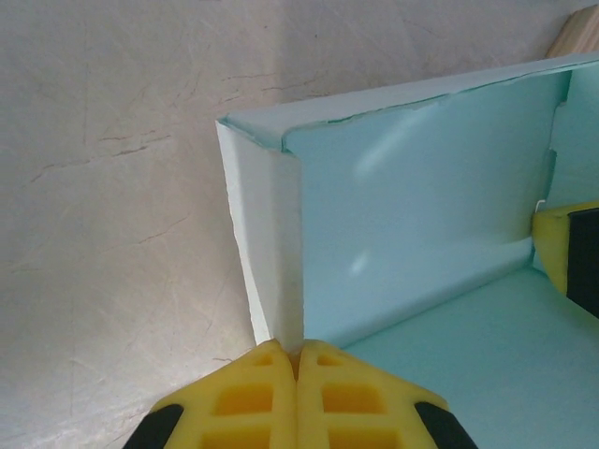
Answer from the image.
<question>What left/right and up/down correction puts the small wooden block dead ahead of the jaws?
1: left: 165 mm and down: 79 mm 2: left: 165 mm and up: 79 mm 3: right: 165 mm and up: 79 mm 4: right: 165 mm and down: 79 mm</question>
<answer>3</answer>
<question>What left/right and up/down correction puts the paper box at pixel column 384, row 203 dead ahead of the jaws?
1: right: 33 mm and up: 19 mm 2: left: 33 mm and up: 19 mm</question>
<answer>1</answer>
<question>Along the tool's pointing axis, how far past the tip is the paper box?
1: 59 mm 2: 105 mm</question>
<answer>1</answer>
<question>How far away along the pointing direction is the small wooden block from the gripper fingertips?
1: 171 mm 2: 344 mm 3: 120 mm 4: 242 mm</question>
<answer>1</answer>
